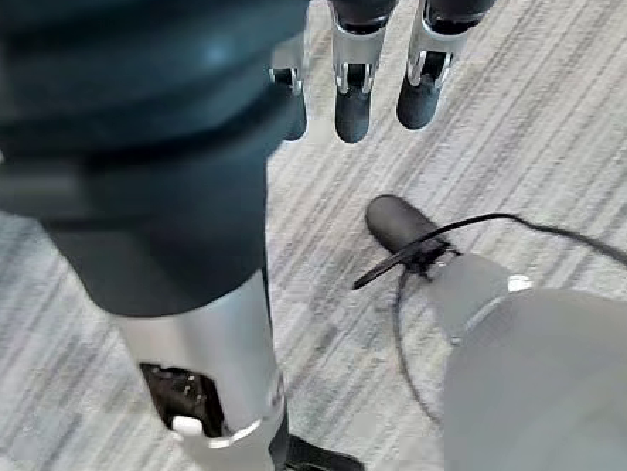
Input: Estimate how far from the lens point 474,447 is. Tell me briefly.
Output: Roughly 0.14 m from the viewpoint.
Input: Work out whether point 440,33 or point 91,449 is the more distant one. Tell me briefly.
Output: Point 91,449 sits farther back.
Input: How far is it from point 91,449 over to point 355,64? Tell me briefly.
Output: The distance is about 0.69 m.
Input: How far away from the viewer does point 581,211 sit? Tell me briefly.
Output: About 0.57 m.
Input: How much distance separates the camera from point 524,340? Tell me briefly.
Output: Its depth is about 0.17 m.
Input: Range to point 576,344? Tell me briefly.
Output: The depth is 0.15 m.
Input: Could you estimate how far point 355,64 is from the camera? Tell me briefly.
Output: Approximately 0.17 m.
